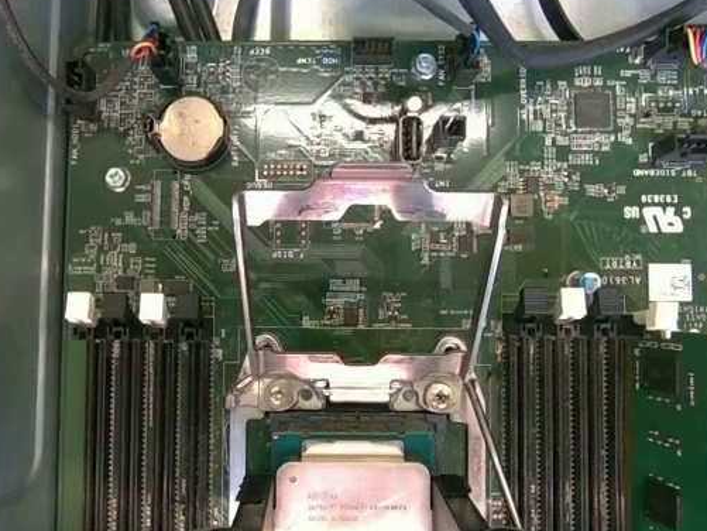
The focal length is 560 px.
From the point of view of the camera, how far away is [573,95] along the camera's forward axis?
17.8cm

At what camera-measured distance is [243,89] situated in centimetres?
17.3

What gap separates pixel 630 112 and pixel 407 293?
8.9 cm

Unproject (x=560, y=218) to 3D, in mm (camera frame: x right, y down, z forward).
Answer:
(63, -14, 174)

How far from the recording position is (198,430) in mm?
162

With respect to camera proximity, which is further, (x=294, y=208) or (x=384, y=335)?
(x=384, y=335)

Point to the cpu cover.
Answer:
(366, 201)

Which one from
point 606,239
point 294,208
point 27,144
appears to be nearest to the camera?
point 294,208

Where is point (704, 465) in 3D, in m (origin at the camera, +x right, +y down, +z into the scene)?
(0.085, 0.048, 0.139)

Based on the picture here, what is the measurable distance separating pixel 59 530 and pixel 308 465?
79 mm

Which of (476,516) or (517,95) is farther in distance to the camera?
(517,95)

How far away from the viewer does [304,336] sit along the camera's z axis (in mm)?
167

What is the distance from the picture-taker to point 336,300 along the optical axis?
6.65 inches

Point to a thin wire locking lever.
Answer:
(494,455)

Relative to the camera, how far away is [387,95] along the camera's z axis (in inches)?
6.89

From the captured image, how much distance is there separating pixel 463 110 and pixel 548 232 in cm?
4.5

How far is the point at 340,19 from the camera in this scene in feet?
0.625

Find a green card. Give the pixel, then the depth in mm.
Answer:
(673, 455), 147 mm

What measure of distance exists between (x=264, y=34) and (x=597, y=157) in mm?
115

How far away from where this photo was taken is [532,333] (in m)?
0.167
